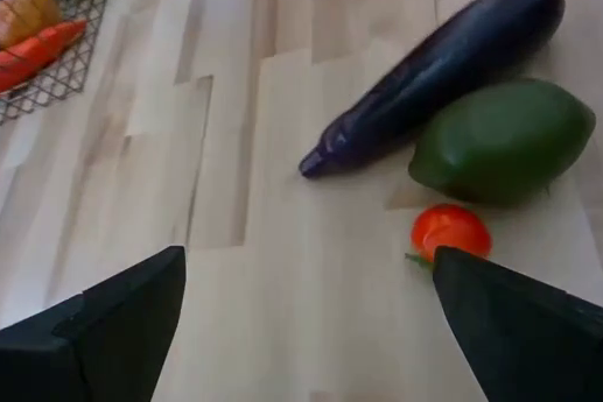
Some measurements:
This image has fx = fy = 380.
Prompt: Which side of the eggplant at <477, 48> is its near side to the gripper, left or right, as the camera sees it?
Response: left

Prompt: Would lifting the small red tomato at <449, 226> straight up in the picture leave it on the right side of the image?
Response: yes

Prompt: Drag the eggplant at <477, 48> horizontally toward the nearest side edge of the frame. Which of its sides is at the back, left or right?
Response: left

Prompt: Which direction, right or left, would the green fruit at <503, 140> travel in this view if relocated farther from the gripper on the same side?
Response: right

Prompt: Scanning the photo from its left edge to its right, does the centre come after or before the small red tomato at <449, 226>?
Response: before

